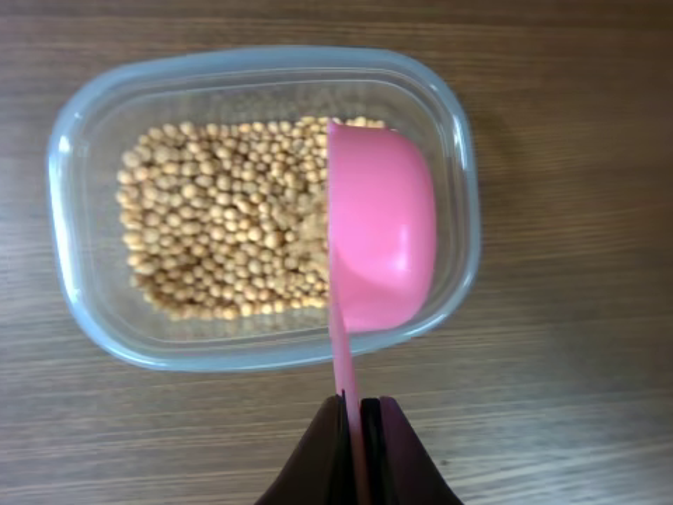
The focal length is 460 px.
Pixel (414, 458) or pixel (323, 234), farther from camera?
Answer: Probably pixel (323, 234).
